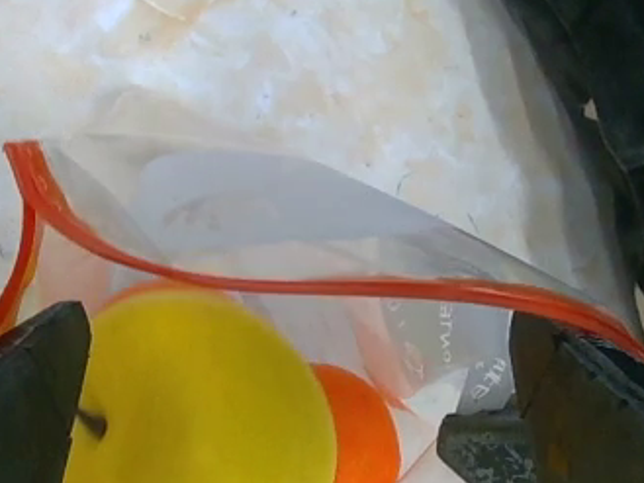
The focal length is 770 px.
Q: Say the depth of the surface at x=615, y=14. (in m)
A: 0.401 m
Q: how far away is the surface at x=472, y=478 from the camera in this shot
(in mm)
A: 169 mm
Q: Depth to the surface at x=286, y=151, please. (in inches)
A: 15.2 in
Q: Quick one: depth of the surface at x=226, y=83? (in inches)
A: 14.8 in
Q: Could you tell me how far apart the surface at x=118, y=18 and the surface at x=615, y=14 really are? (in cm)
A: 25.4 cm
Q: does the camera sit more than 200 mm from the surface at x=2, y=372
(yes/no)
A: no
